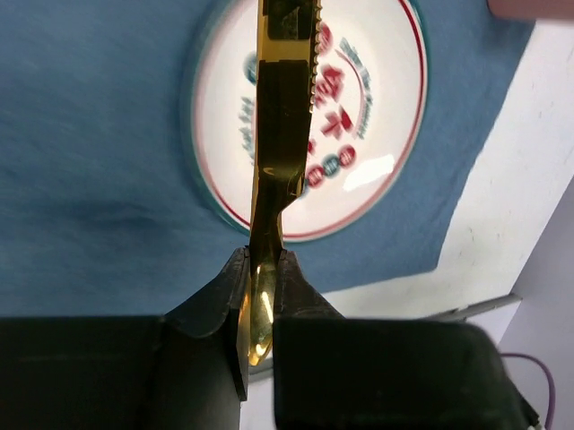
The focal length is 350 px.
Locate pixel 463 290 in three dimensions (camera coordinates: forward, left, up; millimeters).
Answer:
(537, -281, -111)

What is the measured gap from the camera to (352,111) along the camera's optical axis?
274 mm

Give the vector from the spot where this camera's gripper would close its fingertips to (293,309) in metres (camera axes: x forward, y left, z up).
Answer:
(-0.065, -0.009, -0.005)

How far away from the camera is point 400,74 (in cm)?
27.3

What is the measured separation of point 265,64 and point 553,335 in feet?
2.540

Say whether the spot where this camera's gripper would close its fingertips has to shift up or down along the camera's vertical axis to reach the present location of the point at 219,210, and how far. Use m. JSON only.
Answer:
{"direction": "up", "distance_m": 0.022}

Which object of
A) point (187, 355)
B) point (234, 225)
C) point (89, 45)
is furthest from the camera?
point (234, 225)

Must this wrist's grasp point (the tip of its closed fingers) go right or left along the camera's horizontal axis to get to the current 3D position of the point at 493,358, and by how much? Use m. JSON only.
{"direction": "right", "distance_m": 0.025}

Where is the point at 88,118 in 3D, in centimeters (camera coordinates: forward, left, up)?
(19.0, 10.5, 5.4)

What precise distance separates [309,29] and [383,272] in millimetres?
339

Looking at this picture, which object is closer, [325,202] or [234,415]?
[234,415]

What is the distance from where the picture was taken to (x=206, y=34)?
20.1cm

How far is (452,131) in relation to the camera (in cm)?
35.0

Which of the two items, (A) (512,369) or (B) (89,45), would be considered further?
(A) (512,369)

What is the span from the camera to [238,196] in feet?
0.816

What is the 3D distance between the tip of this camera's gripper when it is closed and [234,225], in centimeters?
10.3

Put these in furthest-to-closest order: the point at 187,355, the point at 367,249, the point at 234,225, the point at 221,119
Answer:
the point at 367,249 > the point at 234,225 > the point at 221,119 > the point at 187,355

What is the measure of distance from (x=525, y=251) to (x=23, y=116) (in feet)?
2.291

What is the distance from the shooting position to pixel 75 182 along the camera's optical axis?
0.661ft

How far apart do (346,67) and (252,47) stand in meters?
0.076

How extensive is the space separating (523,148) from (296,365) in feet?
1.705

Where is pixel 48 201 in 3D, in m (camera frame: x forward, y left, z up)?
(0.199, 0.132, 0.010)

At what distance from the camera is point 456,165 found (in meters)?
0.379

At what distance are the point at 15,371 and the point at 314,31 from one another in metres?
0.107

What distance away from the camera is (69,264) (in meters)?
0.221

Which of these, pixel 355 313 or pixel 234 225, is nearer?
pixel 234 225

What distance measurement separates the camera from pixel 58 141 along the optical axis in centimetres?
18.8
